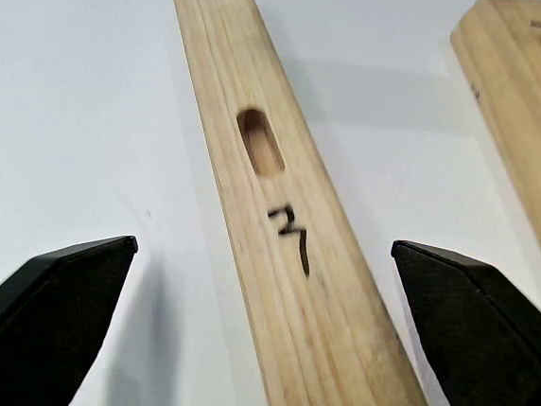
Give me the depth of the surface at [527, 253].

That's 12.2 cm.

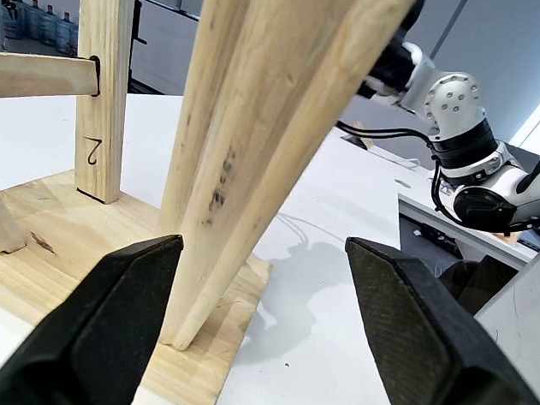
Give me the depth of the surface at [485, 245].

That's 72.6 cm.

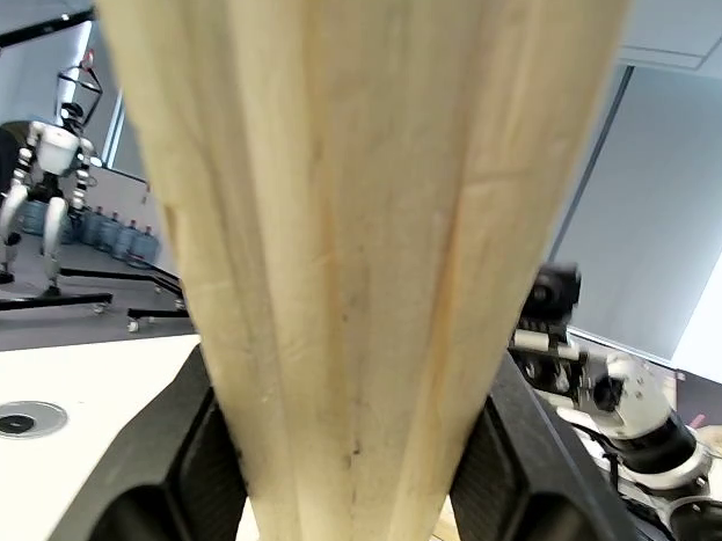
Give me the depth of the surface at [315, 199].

That's 4.2 cm.

